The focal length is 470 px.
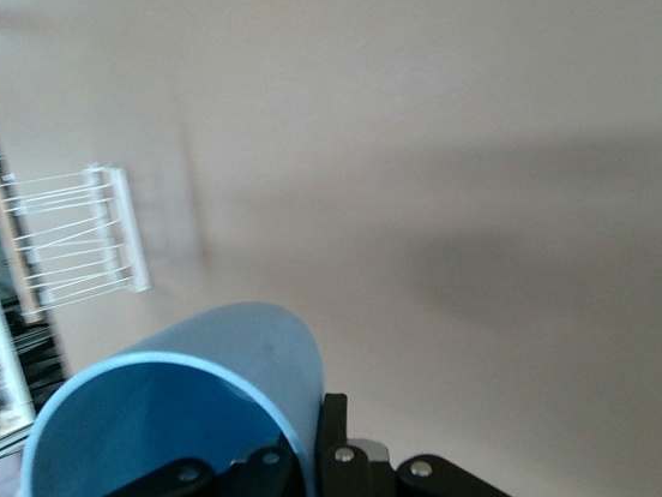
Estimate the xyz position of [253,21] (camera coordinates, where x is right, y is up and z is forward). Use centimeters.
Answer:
(-8.2, 24.2, 49.5)

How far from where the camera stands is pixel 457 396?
43.5cm

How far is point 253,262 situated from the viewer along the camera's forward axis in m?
0.61

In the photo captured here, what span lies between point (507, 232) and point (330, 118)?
0.20 m

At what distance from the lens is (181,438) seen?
18.0 cm

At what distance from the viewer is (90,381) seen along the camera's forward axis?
0.14m

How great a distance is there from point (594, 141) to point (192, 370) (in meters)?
0.28

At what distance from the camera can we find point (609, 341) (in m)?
0.32

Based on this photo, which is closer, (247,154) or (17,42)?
(247,154)

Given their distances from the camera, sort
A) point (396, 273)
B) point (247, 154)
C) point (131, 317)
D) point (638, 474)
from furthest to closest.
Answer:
point (131, 317) → point (247, 154) → point (396, 273) → point (638, 474)

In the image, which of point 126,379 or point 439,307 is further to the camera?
point 439,307

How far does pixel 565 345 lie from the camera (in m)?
0.35

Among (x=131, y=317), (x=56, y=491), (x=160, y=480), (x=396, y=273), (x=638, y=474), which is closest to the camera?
(x=160, y=480)

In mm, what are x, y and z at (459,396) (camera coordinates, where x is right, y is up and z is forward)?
(122, -140, 433)

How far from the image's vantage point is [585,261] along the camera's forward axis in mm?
322

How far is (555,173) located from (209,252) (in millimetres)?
499

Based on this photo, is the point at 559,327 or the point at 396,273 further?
the point at 396,273

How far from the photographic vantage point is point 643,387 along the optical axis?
0.32 metres

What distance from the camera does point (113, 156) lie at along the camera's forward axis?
82.8 cm

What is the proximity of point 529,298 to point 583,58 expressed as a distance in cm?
17.6

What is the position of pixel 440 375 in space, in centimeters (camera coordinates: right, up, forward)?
(10.6, -12.2, 44.3)

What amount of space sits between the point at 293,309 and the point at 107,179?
494mm

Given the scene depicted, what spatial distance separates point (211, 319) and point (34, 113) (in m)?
1.16
